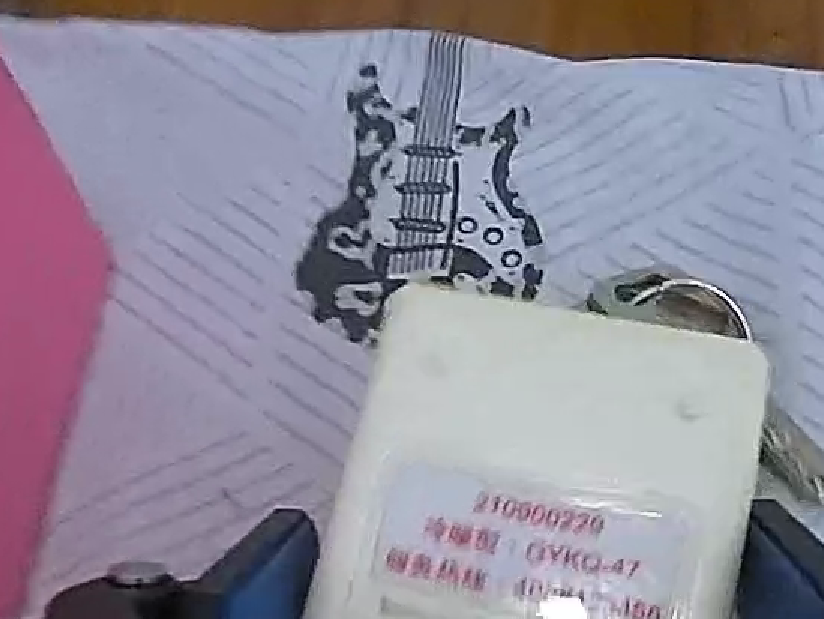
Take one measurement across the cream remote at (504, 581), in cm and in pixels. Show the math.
True span ≈ 4.5 cm
Opposite edges: (322, 552), (731, 618)
Apparent span = √((731 − 322)² + (618 − 552)²) = 414 px
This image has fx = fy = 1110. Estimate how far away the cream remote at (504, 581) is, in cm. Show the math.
Distance = focal length × true span ÷ apparent span = 1110 × 4.5 ÷ 414 = 12.1 cm
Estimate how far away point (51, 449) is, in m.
0.200
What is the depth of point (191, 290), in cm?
22.8
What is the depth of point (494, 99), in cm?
25.1
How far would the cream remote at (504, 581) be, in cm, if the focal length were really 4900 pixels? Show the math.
Distance = focal length × true span ÷ apparent span = 4900 × 4.5 ÷ 414 = 53.3 cm
